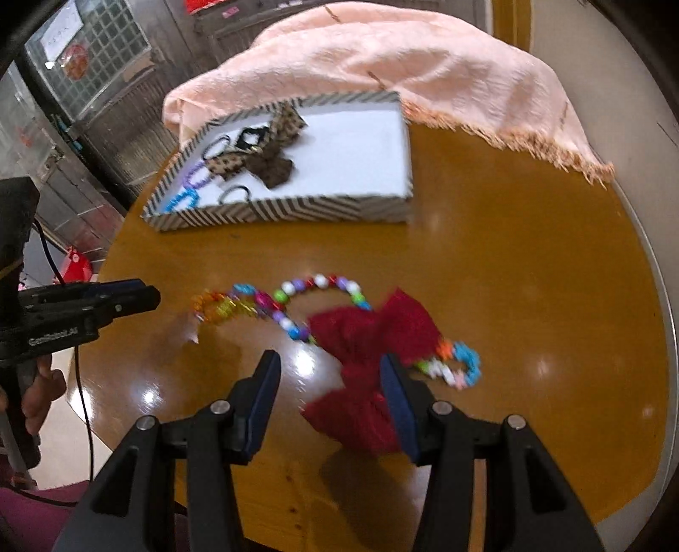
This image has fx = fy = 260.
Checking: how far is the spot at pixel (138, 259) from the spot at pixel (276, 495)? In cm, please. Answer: 33.2 centimeters
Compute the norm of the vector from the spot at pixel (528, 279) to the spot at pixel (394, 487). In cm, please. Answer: 19.6 centimeters
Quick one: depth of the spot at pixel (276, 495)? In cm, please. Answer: 14.6 centimeters
